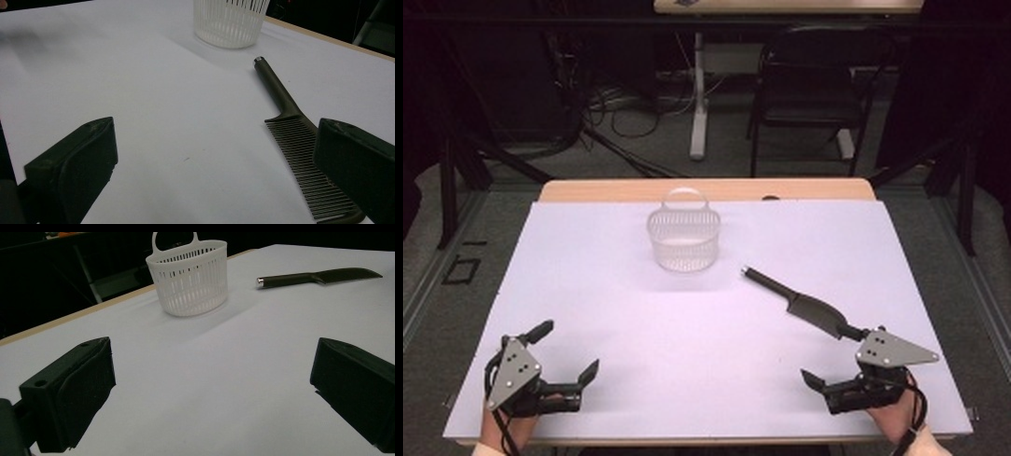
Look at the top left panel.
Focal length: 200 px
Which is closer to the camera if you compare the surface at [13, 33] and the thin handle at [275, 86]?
Should be the thin handle at [275, 86].
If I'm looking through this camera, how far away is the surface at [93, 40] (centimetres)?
The camera is 35.7 centimetres from the surface at [93, 40].
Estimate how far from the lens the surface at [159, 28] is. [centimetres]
41.0 centimetres.
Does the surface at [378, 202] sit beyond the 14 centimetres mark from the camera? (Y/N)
N
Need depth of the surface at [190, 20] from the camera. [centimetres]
Maybe 44.9 centimetres.
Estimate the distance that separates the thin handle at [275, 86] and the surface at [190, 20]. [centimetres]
28.5 centimetres
